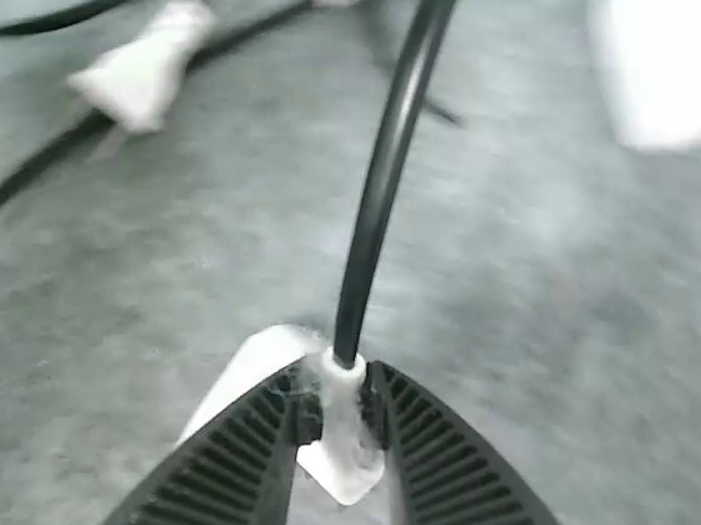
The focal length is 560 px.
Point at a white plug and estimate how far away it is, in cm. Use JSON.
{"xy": [133, 81], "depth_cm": 18.5}
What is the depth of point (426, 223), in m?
0.187
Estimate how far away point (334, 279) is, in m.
0.187
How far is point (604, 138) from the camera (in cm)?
18.8
